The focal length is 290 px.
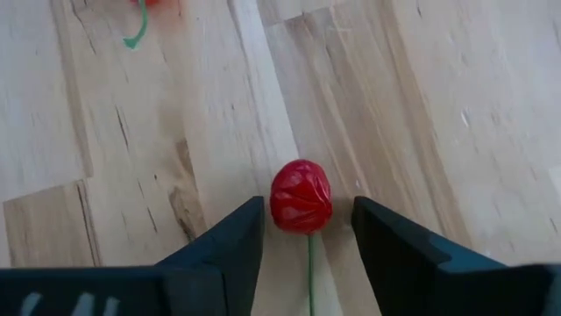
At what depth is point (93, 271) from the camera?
36mm

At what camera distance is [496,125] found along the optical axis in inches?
4.19

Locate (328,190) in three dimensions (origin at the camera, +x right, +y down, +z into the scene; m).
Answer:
(0.015, 0.011, 0.101)

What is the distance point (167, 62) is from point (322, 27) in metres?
0.068

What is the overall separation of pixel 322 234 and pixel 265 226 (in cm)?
2.2

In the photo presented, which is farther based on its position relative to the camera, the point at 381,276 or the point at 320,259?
the point at 320,259

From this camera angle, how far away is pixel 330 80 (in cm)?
11.5

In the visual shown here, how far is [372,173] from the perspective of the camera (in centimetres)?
10.9

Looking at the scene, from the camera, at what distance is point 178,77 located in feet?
0.400

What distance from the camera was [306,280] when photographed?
10.7cm

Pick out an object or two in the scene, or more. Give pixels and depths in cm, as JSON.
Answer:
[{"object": "small red cherry", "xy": [301, 195], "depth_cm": 9.7}]

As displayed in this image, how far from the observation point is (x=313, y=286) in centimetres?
10.6

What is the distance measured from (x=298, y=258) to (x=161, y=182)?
0.207 ft

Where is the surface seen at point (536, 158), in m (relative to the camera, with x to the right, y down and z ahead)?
(0.092, 0.000, 0.104)

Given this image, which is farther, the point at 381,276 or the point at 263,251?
the point at 263,251

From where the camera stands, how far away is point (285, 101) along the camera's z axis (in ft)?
0.380

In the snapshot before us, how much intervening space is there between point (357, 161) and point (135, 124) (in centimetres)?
9.4
